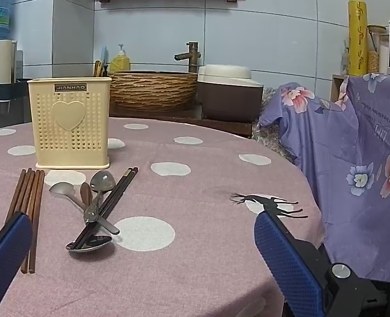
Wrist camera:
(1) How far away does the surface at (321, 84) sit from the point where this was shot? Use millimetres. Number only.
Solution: 1309
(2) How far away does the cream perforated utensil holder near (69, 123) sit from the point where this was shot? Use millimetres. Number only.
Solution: 417
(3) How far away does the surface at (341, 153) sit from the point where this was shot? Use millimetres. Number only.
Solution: 896
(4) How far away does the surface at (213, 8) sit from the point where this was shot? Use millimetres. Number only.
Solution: 1226
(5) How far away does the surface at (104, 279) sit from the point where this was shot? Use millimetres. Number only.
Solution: 219
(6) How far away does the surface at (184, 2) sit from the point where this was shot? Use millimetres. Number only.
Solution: 1224
